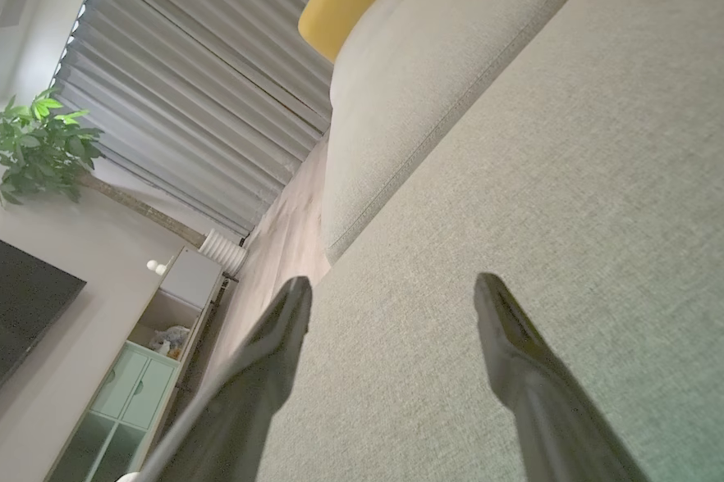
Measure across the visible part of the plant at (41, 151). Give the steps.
Actual span ≈ 70.4 cm
Opposite edges: (40, 94), (42, 194)
Span in the image = √((42 − 40)² + (194 − 94)²) = 100 px
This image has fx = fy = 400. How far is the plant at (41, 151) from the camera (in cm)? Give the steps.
Depth = focal length × actual span / span in the image = 400 × 70.4 / 100 = 281.6 cm
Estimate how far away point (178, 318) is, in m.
2.735
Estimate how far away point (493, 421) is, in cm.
17.3
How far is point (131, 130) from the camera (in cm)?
352.2
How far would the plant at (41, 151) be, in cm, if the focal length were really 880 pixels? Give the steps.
Depth = focal length × actual span / span in the image = 880 × 70.4 / 100 = 619.5 cm
